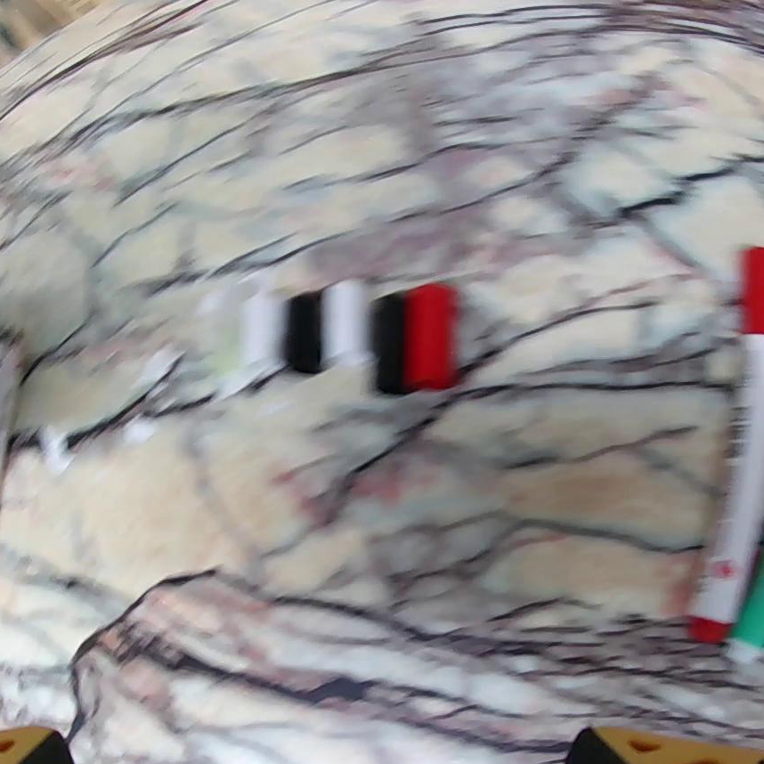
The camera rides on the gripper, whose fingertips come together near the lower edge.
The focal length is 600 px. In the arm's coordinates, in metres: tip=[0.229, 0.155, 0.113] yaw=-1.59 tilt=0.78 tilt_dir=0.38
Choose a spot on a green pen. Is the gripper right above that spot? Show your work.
Green pen: pixel (755, 628)
Going straight down, the gripper lands at: (453, 644)
Offset right in the picture ≈ 0.108 m
Offset up in the picture ≈ -0.002 m
Picture right, in the arm's axes = (cos(yaw), sin(yaw)) = (cos(-1.59), sin(-1.59)) = (-0.019, -1.000)
Picture up, in the arm's axes = (-sin(yaw), cos(yaw)) = (1.000, -0.019)
Move = offset right × picture right + offset up × picture up = 0.108 × (-0.019, -1.000) + (-0.002) × (1.000, -0.019) = (-0.004, -0.108) m
Goal = tip + move = (0.229, 0.155) + (-0.004, -0.108) = (0.225, 0.047) m
Length of the move = √((-0.004)² + (-0.108)²) = 0.108 m
Lined up (within 0.02 m)? 0.108 ≥ 0.02, so no
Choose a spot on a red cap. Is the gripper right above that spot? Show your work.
Red cap: pixel (762, 271)
Going straight down, the gripper lands at: (453, 644)
Offset right in the picture ≈ 0.132 m
Offset up in the picture ≈ 0.123 m
Picture right, in the arm's axes = (cos(yaw), sin(yaw)) = (cos(-1.59), sin(-1.59)) = (-0.019, -1.000)
Picture up, in the arm's axes = (-sin(yaw), cos(yaw)) = (1.000, -0.019)
Move = offset right × picture right + offset up × picture up = 0.132 × (-0.019, -1.000) + 0.123 × (1.000, -0.019) = (0.120, -0.134) m
Goal = tip + move = (0.229, 0.155) + (0.120, -0.134) = (0.349, 0.021) m
Length of the move = √(0.120² + (-0.134)²) = 0.180 m
Lined up (within 0.02 m)? 0.180 ≥ 0.02, so no
